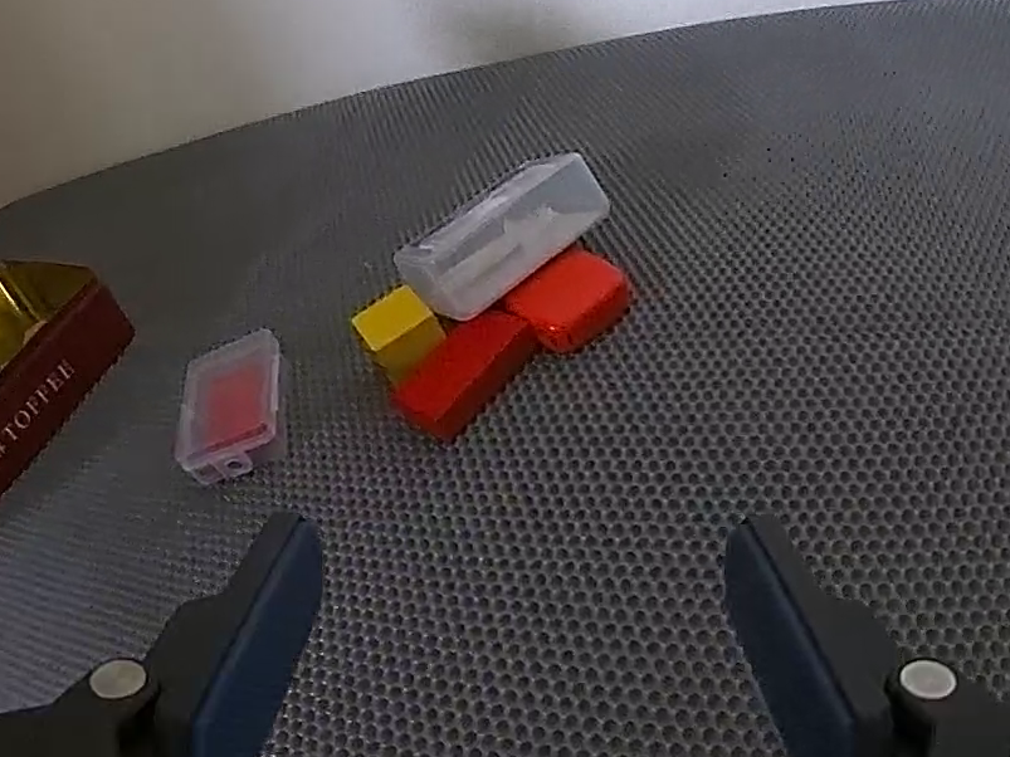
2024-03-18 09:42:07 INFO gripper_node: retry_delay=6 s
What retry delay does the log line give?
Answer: The log line gives a retry delay of 6 s.
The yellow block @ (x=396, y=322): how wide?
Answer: 0.033 meters
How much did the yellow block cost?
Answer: Can't tell from the photo.
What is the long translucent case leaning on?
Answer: It is resting against the small coloured blocks.
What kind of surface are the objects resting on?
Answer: They are resting on a dark grey surface with a dimpled texture.
